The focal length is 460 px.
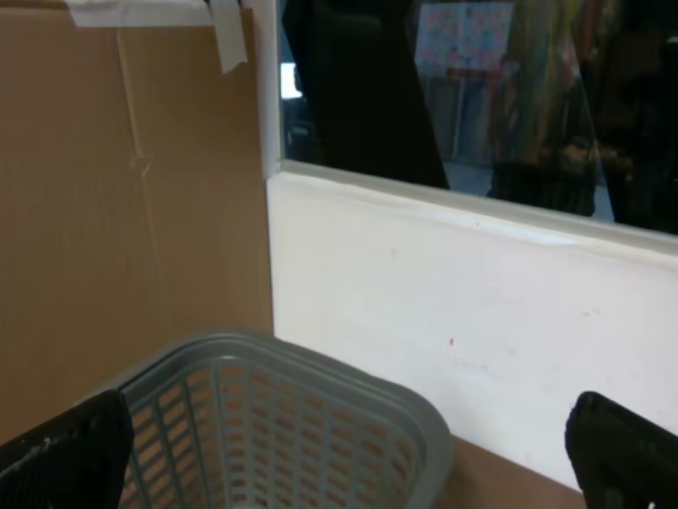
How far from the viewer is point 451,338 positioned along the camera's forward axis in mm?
680

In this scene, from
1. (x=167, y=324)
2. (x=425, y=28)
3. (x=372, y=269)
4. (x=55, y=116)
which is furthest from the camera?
(x=372, y=269)

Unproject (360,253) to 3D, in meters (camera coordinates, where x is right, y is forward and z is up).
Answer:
(0.035, 0.724, 0.001)

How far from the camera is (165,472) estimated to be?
1.585 ft

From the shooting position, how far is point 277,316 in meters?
0.880

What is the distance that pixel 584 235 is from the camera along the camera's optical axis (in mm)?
555

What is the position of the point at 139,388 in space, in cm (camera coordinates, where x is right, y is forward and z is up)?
(-19.0, 43.8, -12.7)

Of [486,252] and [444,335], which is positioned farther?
[444,335]

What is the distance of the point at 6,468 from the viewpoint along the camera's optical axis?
6.8 centimetres

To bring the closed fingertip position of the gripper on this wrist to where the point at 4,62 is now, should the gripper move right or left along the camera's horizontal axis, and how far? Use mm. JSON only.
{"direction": "left", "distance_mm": 313}

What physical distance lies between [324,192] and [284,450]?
0.385 m

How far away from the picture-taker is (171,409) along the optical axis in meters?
0.476

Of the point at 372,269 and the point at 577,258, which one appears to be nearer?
the point at 577,258

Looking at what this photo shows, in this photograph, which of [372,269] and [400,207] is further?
[372,269]

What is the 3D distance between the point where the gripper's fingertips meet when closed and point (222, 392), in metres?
0.451

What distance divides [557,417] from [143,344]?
58.4 cm

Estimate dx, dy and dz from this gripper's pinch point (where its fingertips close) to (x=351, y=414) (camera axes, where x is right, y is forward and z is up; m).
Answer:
(0.011, 0.346, -0.121)

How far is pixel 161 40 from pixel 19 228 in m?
0.271

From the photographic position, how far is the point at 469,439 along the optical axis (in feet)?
2.364

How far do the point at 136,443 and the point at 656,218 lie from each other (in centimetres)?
61.3

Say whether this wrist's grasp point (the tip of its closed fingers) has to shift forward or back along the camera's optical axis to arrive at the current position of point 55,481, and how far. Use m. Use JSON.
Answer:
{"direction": "back", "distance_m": 0.017}

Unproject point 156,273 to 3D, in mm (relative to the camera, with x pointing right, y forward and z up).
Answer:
(-250, 632, -26)

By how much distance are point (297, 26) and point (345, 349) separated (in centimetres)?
53.6

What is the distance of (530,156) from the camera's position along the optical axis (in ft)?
1.896

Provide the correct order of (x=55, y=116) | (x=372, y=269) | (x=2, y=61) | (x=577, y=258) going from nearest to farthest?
(x=2, y=61) → (x=55, y=116) → (x=577, y=258) → (x=372, y=269)

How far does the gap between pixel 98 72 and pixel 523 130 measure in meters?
0.502

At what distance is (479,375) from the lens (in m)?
0.673
